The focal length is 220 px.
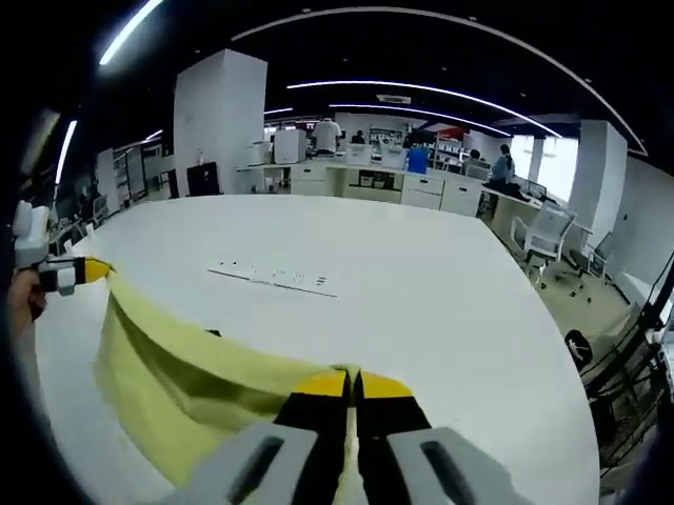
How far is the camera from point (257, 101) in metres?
2.336

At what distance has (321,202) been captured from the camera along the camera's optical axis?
83.9cm

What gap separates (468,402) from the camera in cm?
19.9

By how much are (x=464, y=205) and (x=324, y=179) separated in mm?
1443

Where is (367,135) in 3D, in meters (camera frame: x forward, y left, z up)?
(5.507, -0.527, 3.818)

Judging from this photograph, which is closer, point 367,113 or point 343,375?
point 343,375

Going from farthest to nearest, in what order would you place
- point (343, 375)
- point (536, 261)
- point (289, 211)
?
point (536, 261) → point (289, 211) → point (343, 375)

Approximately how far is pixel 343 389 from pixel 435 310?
28.6 centimetres

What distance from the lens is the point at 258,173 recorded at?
2.554m

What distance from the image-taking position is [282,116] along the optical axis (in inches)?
202.81

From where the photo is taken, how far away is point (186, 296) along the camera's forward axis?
13.09 inches

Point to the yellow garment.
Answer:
[179, 368]

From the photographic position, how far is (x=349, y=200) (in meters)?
0.877

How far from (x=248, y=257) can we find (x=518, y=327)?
56.4 centimetres

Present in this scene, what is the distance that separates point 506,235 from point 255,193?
3399mm

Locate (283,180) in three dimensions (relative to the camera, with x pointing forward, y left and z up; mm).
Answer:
(2875, 915, 1252)

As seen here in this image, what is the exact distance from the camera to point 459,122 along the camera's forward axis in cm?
466.3

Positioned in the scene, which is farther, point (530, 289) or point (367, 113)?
point (367, 113)
